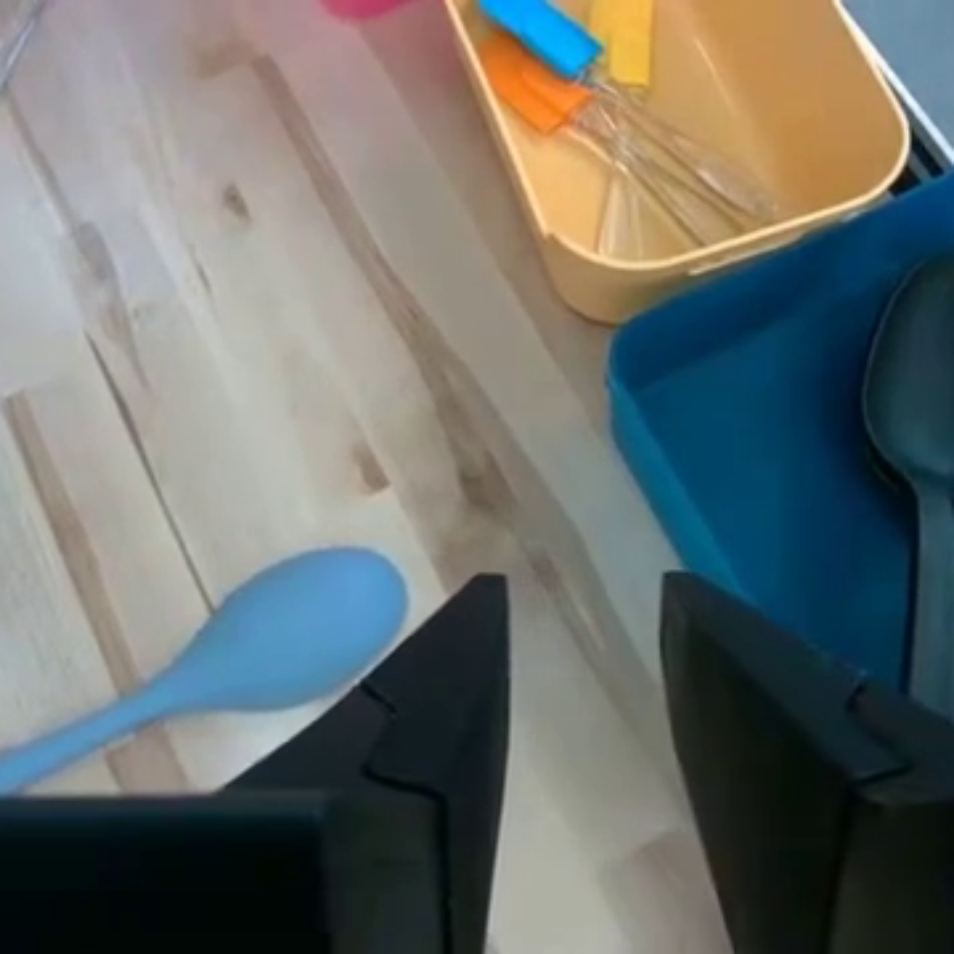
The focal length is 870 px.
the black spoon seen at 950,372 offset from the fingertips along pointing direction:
24 cm.
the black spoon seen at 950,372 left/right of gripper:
Right.
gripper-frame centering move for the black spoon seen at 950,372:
Right: 16 cm and down: 3 cm.
